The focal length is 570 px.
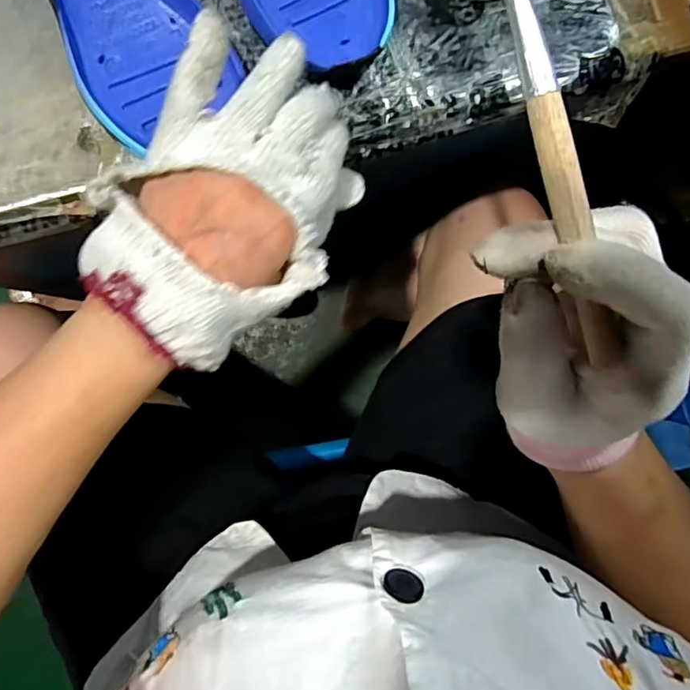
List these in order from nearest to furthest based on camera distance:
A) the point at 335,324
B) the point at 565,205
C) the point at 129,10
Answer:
1. the point at 565,205
2. the point at 129,10
3. the point at 335,324

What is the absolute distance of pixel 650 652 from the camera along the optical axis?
24.6 centimetres

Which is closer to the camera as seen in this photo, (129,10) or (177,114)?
(177,114)

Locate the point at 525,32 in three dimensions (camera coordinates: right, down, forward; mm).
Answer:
(60, -104, 178)

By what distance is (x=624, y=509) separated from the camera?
0.940 feet

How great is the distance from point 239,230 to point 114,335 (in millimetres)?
73

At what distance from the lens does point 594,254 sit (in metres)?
0.174

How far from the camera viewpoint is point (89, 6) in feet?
0.949

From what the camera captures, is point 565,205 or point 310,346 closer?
point 565,205

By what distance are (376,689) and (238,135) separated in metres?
0.227

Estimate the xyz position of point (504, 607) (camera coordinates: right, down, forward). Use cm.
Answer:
(6.4, 10.4, 25.3)

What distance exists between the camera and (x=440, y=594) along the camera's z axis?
0.854 feet

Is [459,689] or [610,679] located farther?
[610,679]

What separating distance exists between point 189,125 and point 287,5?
12.3 centimetres

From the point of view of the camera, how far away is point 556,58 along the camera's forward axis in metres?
0.337

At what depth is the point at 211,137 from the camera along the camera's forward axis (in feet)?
0.784

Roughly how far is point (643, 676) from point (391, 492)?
16.6cm

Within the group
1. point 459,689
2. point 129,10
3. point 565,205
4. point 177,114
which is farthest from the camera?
point 129,10

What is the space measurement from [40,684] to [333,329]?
67.0cm

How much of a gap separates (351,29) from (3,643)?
1.550 ft

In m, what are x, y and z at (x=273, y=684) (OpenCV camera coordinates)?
(-0.028, 0.125, 0.233)

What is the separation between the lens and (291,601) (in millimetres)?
262

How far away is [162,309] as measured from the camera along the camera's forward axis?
9.69 inches
